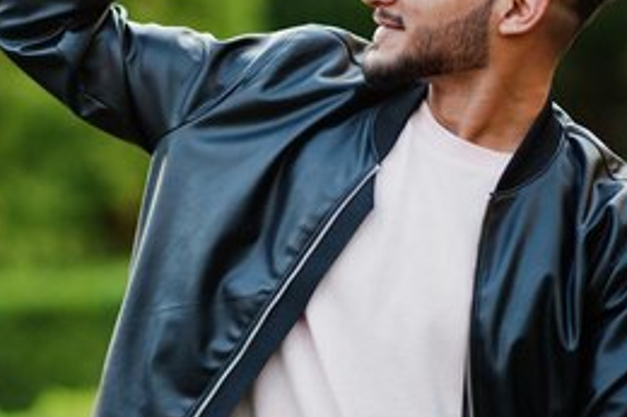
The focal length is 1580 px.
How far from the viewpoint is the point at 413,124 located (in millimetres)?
2636

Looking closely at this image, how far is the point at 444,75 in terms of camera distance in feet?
8.43

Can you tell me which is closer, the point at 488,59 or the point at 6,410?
the point at 488,59

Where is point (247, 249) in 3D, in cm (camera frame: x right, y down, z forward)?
(-11, 7, 261)

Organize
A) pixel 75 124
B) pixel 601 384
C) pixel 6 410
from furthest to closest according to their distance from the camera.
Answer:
pixel 75 124 → pixel 6 410 → pixel 601 384

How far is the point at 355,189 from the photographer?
8.37 ft

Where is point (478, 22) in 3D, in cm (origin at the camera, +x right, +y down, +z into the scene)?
(26, -29, 252)

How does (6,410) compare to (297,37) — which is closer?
(297,37)

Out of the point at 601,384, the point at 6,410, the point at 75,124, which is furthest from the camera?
the point at 75,124

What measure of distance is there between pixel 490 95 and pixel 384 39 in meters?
0.19

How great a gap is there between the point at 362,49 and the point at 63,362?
20.8 ft

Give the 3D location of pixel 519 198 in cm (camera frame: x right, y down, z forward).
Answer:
(32, -1, 250)

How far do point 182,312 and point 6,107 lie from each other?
26.5 feet

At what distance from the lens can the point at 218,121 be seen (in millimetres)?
2663

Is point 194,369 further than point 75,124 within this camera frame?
No

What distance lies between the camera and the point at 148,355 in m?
2.56

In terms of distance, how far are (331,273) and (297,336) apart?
0.12 meters

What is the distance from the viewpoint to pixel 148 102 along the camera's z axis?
271cm

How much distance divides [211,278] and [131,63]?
42 centimetres

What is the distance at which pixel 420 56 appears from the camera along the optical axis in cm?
252

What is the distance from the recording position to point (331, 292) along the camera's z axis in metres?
2.54

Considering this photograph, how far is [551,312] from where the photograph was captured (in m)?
2.46

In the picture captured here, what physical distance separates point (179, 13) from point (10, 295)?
3.48m
